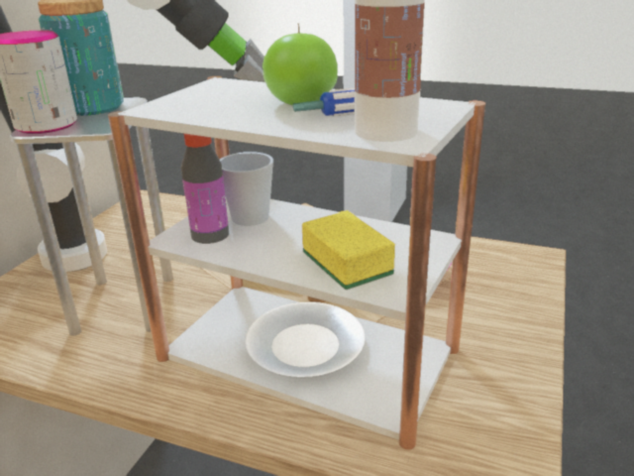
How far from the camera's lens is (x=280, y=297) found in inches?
36.25

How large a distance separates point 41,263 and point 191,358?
1.408ft

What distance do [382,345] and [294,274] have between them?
0.691ft

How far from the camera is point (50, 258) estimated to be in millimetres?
789

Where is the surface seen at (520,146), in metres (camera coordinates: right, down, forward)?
(1.239, -0.558, 3.581)

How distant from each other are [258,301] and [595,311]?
1.594 metres

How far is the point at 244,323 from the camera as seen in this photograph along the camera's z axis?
0.844 meters

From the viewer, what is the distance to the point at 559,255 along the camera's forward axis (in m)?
1.012

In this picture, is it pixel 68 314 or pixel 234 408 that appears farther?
pixel 68 314

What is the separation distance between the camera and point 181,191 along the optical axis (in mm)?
3110

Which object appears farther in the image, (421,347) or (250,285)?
(250,285)

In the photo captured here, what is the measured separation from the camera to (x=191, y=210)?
0.700m

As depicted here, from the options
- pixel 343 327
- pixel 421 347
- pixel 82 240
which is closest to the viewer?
pixel 421 347

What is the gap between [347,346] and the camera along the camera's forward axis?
30.53 inches

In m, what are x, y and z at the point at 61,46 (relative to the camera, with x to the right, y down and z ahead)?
(-0.317, -0.238, 0.731)

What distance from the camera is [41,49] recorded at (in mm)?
674

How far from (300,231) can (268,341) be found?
0.542 feet
